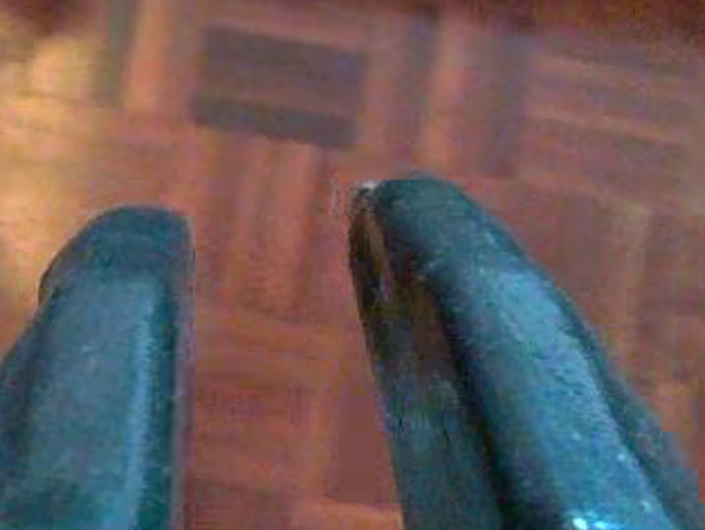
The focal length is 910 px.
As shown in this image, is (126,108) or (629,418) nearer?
(629,418)

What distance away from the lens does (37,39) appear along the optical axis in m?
0.66

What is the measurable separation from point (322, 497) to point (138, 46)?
0.37 meters

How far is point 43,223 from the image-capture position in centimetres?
66.6

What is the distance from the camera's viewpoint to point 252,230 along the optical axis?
2.262ft

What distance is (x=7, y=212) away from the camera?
66.2 centimetres

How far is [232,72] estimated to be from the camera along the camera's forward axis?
68.4 cm

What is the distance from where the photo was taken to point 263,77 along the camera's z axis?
0.69m

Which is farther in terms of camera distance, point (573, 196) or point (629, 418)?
point (573, 196)

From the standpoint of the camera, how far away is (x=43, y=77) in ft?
2.18

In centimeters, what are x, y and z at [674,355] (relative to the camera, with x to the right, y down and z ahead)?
(24.8, 6.9, 74.3)

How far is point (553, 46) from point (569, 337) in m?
0.70

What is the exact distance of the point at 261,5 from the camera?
2.251ft

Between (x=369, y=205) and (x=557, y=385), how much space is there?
0.04 metres

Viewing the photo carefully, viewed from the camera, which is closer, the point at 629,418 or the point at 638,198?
the point at 629,418

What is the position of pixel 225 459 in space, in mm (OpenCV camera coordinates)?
(-97, 145, 693)

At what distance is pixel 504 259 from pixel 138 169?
62.9cm

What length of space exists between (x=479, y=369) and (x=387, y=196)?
3.4 cm

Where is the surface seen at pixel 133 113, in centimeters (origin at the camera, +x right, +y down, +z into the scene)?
(-16.8, -11.5, 67.4)

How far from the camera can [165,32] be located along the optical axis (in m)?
0.68

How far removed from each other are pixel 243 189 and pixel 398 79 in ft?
0.49
